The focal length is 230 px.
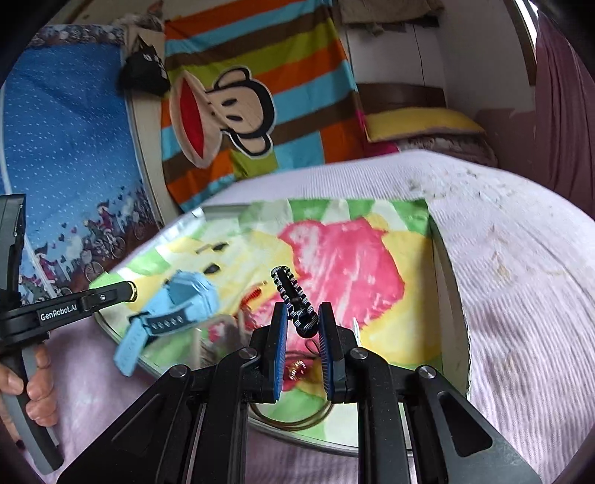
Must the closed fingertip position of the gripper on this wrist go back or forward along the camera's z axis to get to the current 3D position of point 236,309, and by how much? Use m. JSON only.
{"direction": "forward", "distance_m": 0.072}

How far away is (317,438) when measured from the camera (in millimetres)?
101

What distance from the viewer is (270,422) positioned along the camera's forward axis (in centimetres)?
10.7

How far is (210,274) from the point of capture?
250 mm

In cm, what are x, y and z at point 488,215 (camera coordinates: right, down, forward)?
(24.4, -4.6, 21.6)

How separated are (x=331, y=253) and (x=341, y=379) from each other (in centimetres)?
18.4

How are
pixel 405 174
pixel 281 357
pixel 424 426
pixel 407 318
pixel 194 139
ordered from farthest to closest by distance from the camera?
1. pixel 194 139
2. pixel 405 174
3. pixel 407 318
4. pixel 281 357
5. pixel 424 426

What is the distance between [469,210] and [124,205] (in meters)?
1.192

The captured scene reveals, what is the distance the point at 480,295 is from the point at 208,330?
21.8 centimetres

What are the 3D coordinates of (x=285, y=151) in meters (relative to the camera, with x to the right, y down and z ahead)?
(-0.084, -0.597, 1.279)

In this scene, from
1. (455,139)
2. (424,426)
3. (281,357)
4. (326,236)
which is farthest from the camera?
(455,139)

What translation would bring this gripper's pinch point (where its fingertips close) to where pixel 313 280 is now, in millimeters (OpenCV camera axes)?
(13, -8, 92)

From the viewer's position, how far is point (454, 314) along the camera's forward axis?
132 millimetres

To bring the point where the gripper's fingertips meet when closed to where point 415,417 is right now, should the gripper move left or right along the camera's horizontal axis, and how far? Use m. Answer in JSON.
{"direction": "right", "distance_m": 0.037}

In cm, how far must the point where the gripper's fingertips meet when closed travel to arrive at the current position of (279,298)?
8.1

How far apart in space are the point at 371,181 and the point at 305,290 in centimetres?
24.5

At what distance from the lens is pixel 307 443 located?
0.099 meters

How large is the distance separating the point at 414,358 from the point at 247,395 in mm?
125

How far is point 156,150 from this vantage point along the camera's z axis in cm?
108.3

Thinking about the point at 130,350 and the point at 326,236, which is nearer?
the point at 130,350

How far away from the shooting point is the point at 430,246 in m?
0.211

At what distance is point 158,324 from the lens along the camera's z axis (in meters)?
0.148

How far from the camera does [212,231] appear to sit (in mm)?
329

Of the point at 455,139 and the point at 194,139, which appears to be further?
the point at 194,139

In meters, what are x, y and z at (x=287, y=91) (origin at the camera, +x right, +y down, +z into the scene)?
(-0.074, -0.999, 1.183)

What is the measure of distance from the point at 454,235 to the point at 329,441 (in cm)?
23.7

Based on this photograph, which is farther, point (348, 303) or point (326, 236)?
point (326, 236)
